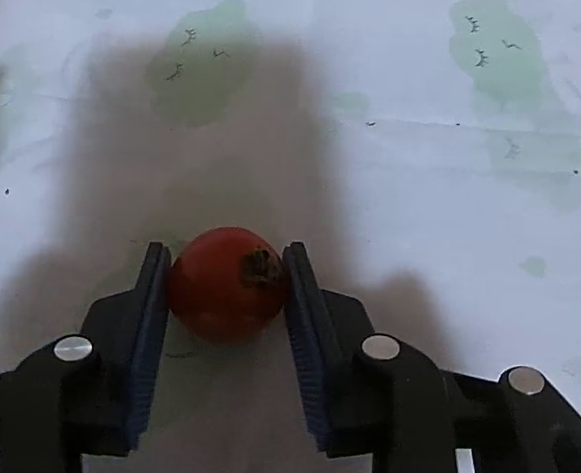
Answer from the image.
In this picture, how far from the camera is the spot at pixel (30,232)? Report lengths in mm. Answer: 142 mm.
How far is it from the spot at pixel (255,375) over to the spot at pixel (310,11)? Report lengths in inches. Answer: Close to 5.9 in.
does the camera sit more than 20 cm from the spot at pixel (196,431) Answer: No.
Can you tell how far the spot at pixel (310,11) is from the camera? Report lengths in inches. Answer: About 7.6 in.
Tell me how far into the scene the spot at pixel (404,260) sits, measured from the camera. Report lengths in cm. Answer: 13.7 cm.
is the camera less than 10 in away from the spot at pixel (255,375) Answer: Yes.
